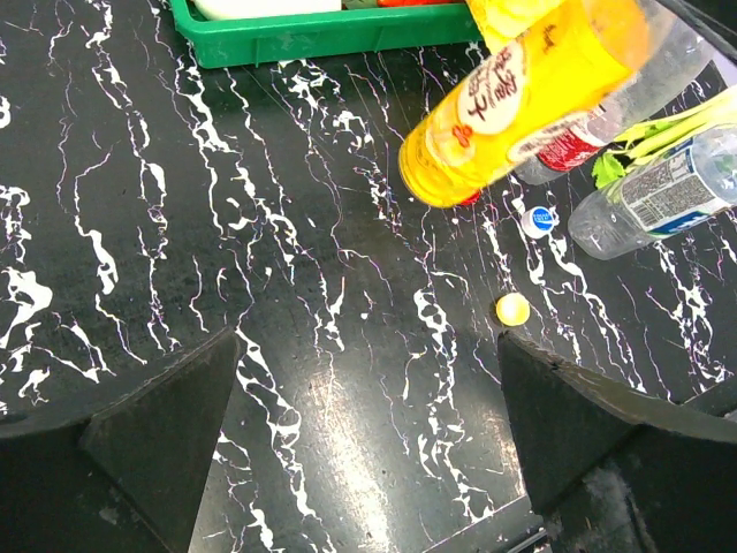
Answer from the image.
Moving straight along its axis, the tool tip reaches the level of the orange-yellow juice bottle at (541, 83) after 151 millimetres.
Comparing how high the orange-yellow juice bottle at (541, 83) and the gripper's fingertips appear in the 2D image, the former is higher.
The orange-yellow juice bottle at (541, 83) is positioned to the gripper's right.
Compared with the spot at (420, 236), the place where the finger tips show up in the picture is lower.
